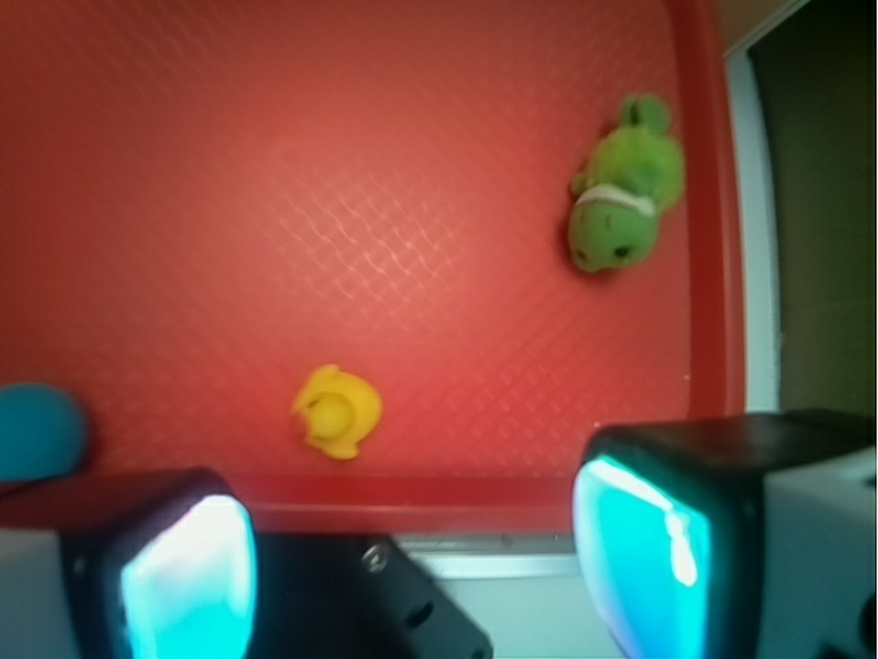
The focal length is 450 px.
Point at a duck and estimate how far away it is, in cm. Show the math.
Location: (339, 408)
Endpoints: (301, 390), (370, 433)
Apparent span = √((370 − 301)² + (433 − 390)²) = 81 px
Physical span ≈ 3.1 cm
Distance from the camera = focal length × physical span / apparent span = 450 × 3.1 / 81 = 17.2 cm
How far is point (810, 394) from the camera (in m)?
0.211
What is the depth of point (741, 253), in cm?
20.0
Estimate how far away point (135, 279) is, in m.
0.181
